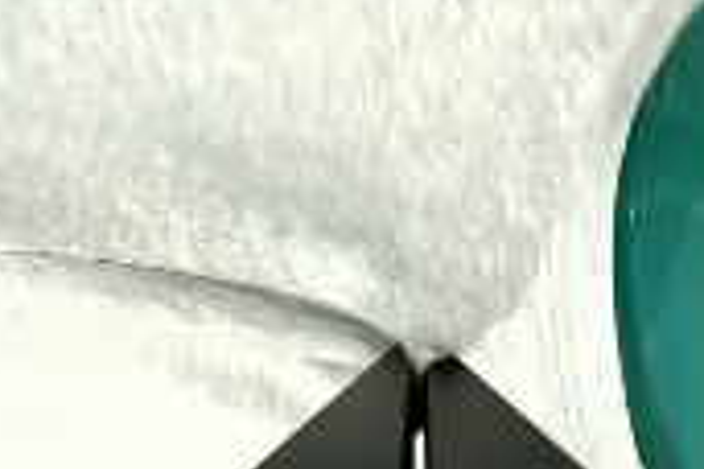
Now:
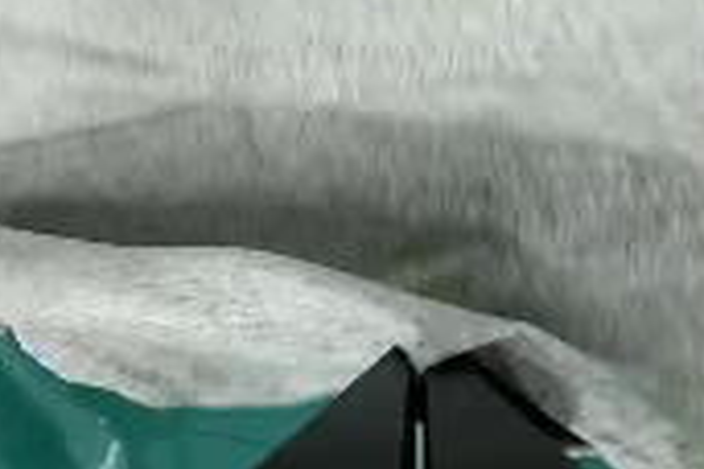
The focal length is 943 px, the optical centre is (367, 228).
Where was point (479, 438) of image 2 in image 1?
on the gripper
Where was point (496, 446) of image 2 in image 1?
on the gripper
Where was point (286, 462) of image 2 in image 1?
on the gripper
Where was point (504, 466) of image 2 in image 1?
on the gripper
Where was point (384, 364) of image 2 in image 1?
on the gripper
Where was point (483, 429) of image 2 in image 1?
on the gripper
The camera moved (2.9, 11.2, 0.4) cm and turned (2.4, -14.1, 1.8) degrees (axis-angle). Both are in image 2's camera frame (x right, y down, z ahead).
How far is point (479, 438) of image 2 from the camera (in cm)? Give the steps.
Match in image 1: it moves with the camera, so can't triangulate
Depth ≈ 13.1 cm
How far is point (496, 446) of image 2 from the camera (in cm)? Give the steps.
Match in image 1: it moves with the camera, so can't triangulate
Depth ≈ 12.6 cm
